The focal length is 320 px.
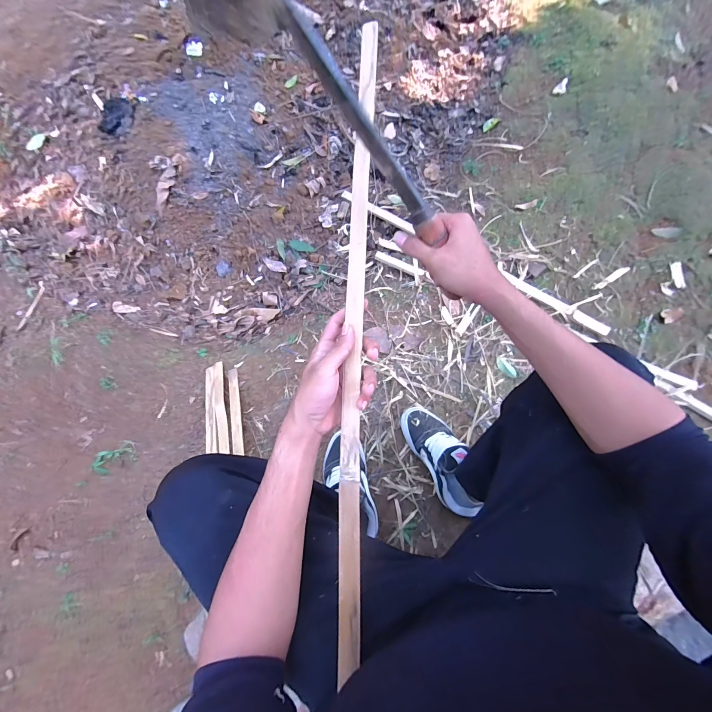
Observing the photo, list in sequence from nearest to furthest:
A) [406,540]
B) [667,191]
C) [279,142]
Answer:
1. [406,540]
2. [667,191]
3. [279,142]

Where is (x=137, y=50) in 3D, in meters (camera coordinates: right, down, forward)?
(-1.005, -1.400, 1.488)

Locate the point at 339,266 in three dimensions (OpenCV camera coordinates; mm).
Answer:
(-56, -296, 1069)

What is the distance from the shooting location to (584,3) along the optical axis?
4.443 feet

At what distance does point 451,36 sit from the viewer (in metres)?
1.40

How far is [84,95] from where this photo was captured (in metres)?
1.44

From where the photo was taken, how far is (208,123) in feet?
3.84

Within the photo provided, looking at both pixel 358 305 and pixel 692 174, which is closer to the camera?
pixel 358 305

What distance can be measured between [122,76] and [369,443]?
1.89 metres

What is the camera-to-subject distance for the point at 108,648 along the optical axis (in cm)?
75.9

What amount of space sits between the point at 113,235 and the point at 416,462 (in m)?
1.34

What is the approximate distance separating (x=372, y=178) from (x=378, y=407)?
798mm

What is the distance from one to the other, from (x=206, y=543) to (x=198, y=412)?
1.915ft

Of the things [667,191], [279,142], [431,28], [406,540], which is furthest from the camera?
[431,28]

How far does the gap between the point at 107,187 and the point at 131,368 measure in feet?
2.53

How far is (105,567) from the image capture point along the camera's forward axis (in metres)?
0.79

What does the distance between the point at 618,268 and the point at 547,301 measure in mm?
260

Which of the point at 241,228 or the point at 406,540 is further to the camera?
the point at 241,228

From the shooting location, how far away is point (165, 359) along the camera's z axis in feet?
3.10

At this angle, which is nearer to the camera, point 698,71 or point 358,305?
point 358,305

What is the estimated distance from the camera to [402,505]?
780 millimetres

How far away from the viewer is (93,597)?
0.78 meters

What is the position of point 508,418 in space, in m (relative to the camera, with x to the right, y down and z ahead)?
(0.230, 0.094, 0.481)
